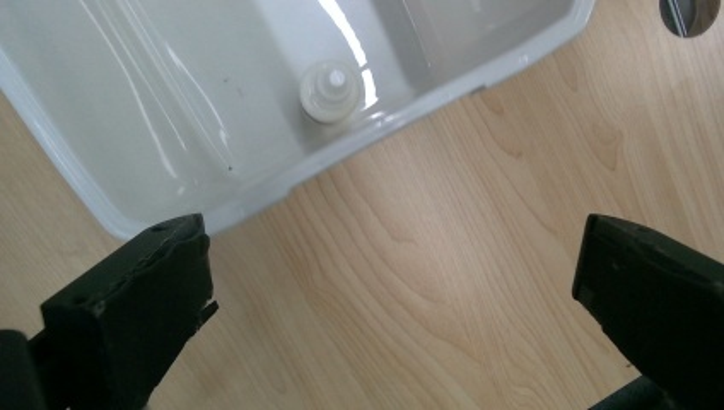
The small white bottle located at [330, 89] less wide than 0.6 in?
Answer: no
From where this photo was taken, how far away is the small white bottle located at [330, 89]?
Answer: 23.1 cm
